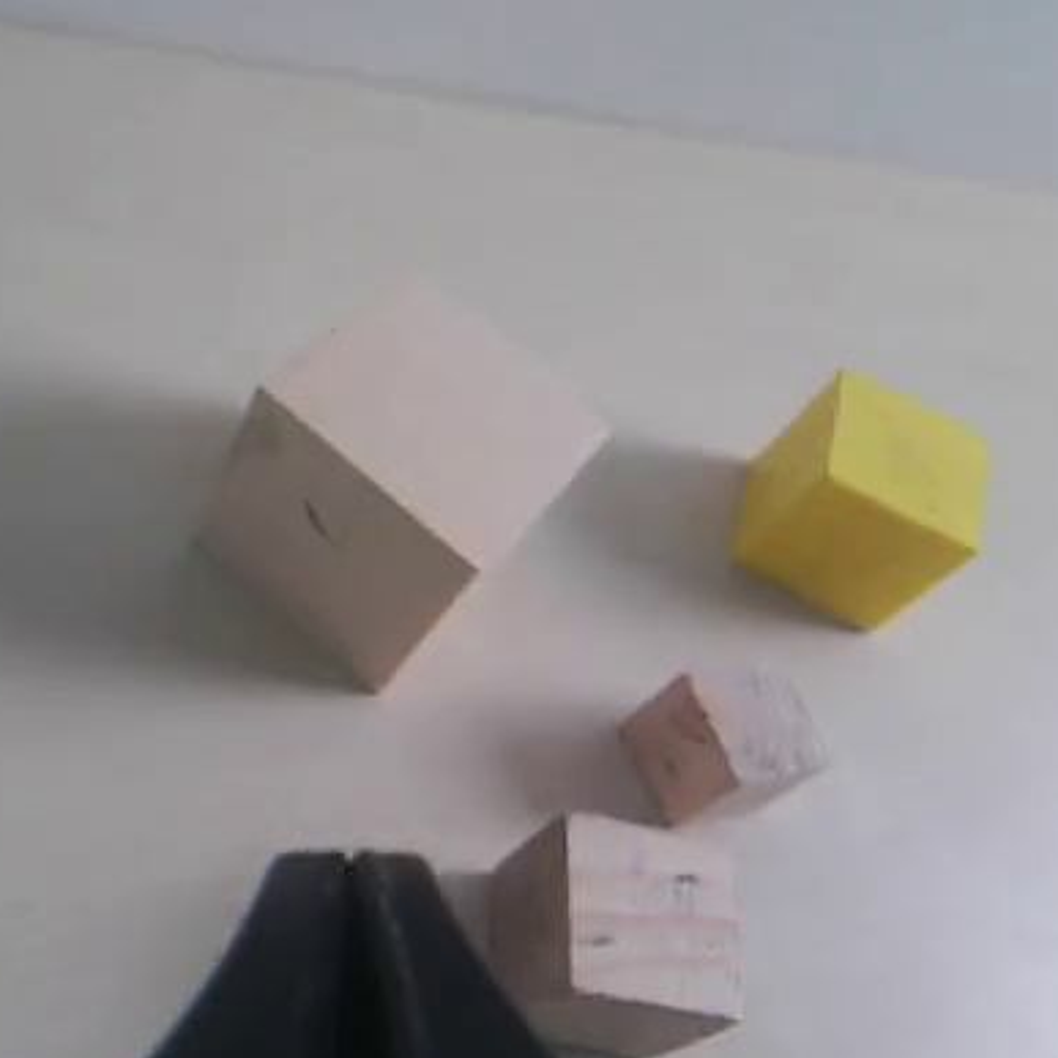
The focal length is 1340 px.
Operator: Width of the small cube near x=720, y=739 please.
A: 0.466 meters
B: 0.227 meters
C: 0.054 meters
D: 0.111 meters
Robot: C
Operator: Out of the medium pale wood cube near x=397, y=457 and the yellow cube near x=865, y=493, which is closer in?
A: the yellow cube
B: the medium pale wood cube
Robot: B
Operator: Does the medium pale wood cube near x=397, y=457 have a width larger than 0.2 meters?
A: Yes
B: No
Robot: B
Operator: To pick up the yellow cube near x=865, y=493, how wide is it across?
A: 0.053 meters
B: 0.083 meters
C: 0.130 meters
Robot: B
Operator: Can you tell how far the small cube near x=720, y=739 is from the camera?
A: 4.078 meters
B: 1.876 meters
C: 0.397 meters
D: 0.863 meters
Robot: C
